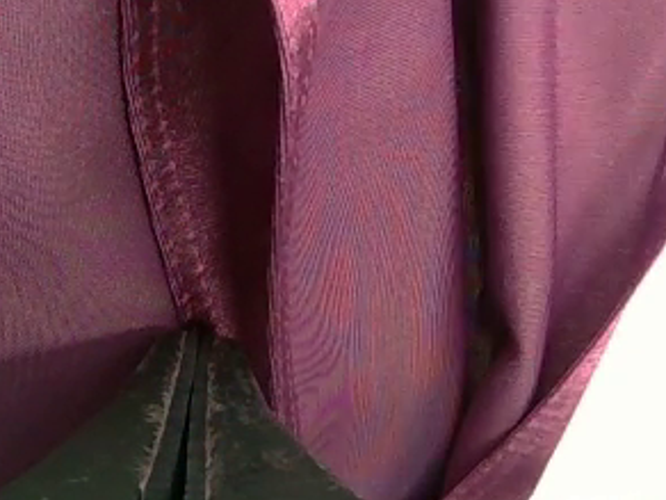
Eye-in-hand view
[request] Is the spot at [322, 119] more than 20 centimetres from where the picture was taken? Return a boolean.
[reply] False
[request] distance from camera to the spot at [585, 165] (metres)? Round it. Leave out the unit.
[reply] 0.22
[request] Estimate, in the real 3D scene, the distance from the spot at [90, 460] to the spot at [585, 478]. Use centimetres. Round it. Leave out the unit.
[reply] 24
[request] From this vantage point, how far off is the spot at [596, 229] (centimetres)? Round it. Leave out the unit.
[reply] 23
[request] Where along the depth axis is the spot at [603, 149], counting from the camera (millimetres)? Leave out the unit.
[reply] 227
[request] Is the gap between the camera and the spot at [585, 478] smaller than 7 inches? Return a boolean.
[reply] False
